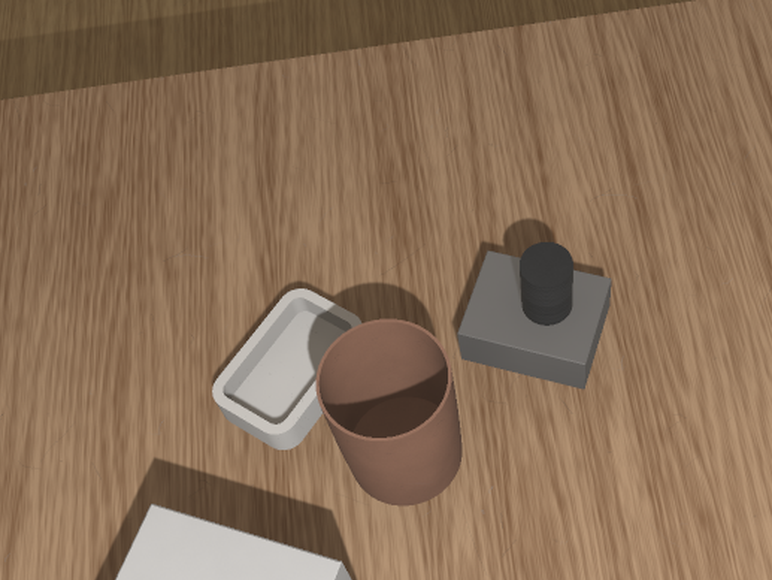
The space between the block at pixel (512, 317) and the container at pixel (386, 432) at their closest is 3 centimeters.
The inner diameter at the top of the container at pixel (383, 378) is 5 centimeters.
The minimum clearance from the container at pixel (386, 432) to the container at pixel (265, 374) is 2 centimeters.
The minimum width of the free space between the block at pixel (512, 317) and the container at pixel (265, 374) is 5 centimeters.
